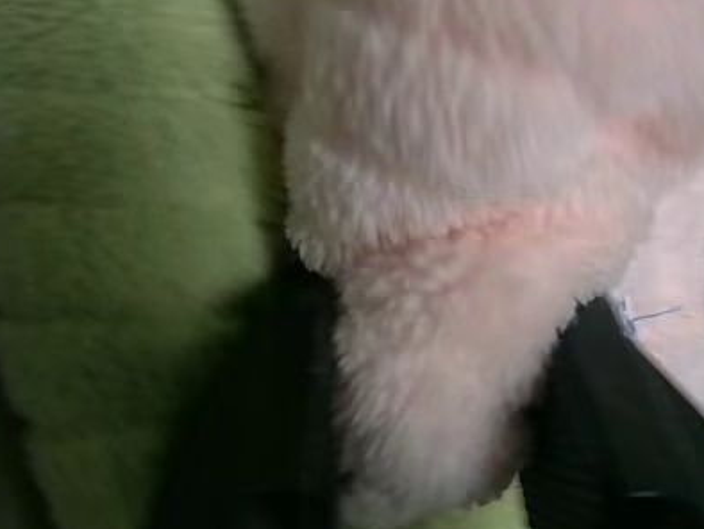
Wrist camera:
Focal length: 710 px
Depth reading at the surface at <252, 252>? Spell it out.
eight centimetres

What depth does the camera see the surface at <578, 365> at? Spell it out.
seven centimetres

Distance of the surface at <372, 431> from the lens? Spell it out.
seven centimetres

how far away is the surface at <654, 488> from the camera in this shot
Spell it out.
six centimetres

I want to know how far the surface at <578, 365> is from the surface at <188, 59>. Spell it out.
five centimetres

